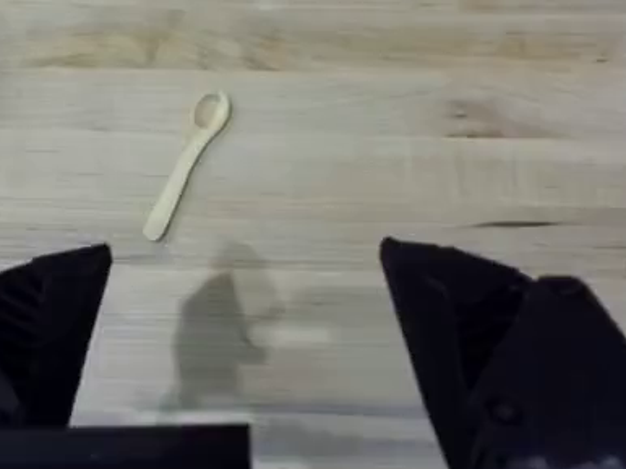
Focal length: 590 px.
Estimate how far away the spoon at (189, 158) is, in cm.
40.2
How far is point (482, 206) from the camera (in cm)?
38.5
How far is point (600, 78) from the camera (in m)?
0.399
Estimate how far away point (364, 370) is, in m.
0.367
